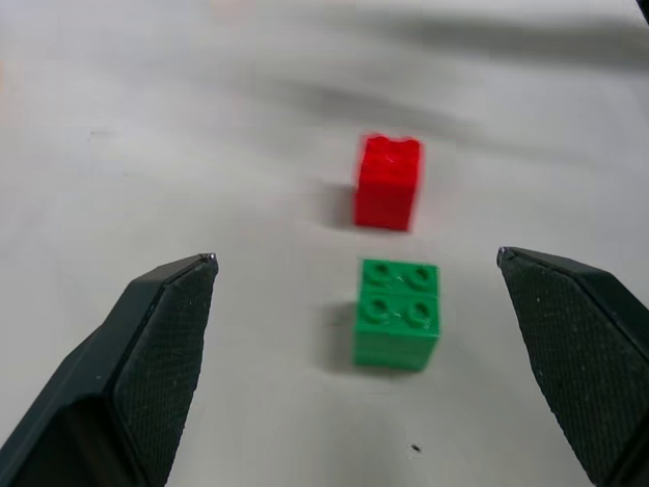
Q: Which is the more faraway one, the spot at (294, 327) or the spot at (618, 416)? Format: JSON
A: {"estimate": "spot at (294, 327)"}
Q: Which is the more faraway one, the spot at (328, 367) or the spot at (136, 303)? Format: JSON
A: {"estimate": "spot at (328, 367)"}
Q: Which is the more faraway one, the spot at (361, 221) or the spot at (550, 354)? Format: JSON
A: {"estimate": "spot at (361, 221)"}
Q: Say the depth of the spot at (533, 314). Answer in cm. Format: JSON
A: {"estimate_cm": 8.8}
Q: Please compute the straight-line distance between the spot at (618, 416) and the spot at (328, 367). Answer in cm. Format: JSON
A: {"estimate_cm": 11.2}
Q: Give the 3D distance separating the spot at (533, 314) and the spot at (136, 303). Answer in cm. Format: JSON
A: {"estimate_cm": 8.0}
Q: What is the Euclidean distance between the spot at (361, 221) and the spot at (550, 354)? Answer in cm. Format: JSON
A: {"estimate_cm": 12.9}
